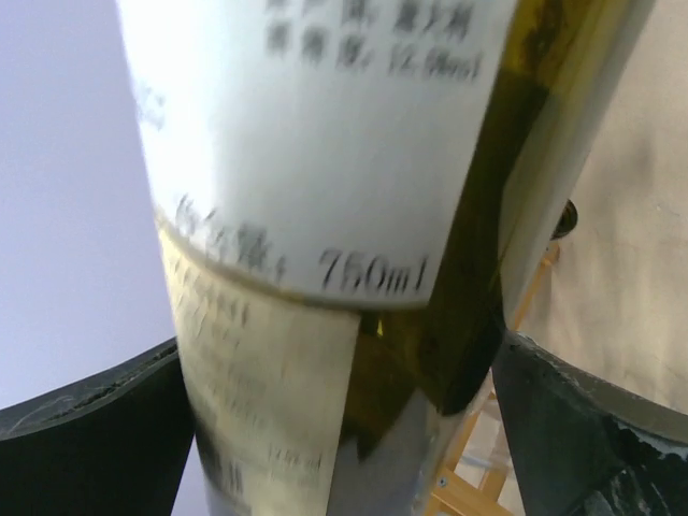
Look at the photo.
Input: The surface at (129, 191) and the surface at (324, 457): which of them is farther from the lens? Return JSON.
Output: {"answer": "surface at (129, 191)"}
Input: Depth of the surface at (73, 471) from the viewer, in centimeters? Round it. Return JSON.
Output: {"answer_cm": 8}
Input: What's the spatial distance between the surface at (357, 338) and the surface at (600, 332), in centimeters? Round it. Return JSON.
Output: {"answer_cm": 35}
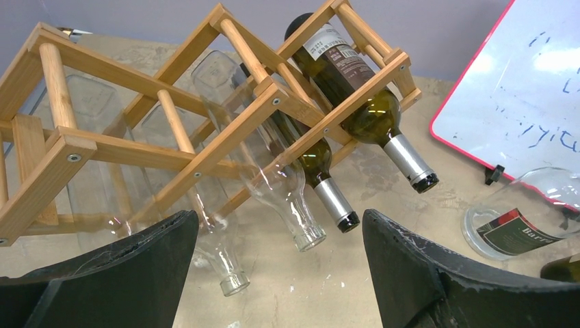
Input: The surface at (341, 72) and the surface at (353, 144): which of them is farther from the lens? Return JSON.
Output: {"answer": "surface at (353, 144)"}
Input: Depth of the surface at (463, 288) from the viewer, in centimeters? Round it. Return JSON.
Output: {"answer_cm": 6}
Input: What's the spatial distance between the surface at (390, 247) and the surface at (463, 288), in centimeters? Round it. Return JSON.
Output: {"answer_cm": 5}
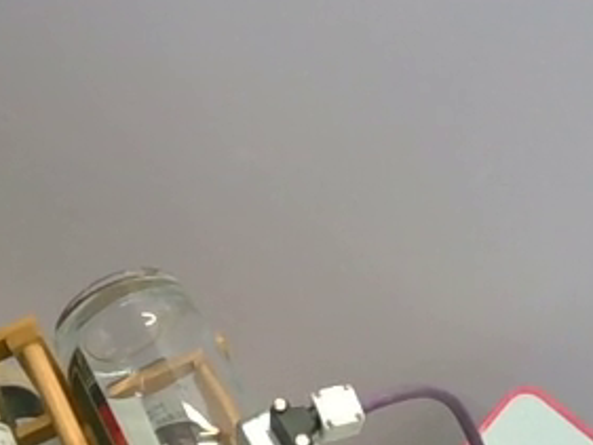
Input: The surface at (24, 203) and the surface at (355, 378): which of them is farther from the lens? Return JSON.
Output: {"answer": "surface at (355, 378)"}
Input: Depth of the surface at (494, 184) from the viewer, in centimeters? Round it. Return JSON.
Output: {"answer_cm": 81}
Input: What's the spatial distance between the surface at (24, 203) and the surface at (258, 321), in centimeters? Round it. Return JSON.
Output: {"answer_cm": 24}
